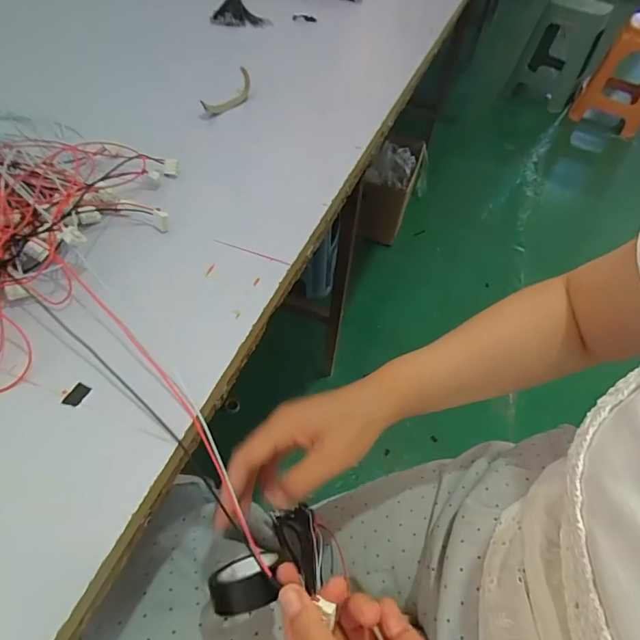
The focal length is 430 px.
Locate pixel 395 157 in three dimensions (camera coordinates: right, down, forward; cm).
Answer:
(28.3, -60.8, 159.0)

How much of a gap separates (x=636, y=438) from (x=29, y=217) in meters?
0.463

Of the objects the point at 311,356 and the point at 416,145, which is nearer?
the point at 311,356

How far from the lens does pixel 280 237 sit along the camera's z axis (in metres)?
2.018

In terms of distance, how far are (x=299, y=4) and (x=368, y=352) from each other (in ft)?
2.939

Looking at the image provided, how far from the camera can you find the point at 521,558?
0.307 m

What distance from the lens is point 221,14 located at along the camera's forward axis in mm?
785

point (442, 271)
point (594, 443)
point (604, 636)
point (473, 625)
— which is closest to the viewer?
point (604, 636)

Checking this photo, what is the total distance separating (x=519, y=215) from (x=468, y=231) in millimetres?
254

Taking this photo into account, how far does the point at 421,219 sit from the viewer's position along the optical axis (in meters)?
1.735

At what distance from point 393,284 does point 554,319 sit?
141.6cm

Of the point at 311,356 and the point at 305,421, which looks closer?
the point at 305,421

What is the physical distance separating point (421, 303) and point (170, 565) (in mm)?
1591

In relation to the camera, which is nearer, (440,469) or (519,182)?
(440,469)

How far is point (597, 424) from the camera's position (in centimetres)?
22.7

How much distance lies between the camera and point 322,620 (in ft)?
0.816

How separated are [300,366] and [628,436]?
92.5cm

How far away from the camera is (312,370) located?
3.735 feet

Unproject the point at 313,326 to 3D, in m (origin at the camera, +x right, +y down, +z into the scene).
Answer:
(-0.016, 0.016, 1.045)

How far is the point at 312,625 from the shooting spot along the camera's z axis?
9.71 inches

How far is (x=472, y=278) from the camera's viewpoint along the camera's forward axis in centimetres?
186.6

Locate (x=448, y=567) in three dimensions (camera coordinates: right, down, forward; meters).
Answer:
(0.103, 0.198, 0.341)

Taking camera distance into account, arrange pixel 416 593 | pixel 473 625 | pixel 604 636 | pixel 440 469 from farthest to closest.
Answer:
pixel 440 469 → pixel 416 593 → pixel 473 625 → pixel 604 636
